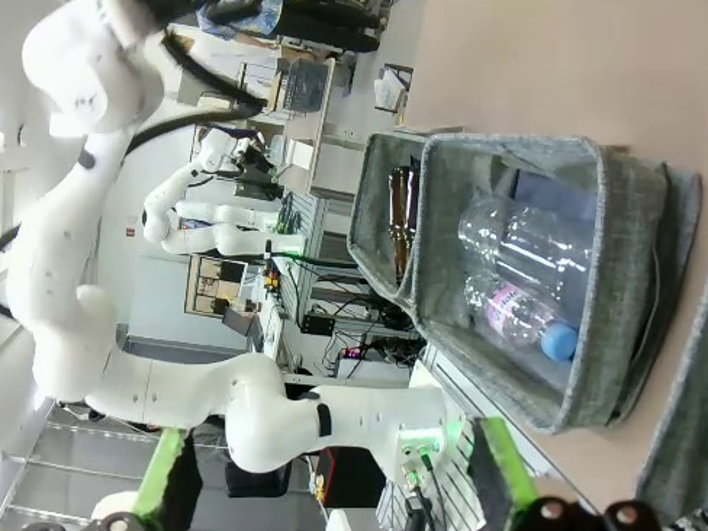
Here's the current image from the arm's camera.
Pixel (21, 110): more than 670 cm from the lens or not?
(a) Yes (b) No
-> (b) No
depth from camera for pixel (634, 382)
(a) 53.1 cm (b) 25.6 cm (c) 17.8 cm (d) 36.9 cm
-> (d) 36.9 cm
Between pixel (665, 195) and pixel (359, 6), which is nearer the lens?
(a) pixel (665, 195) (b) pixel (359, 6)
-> (a) pixel (665, 195)
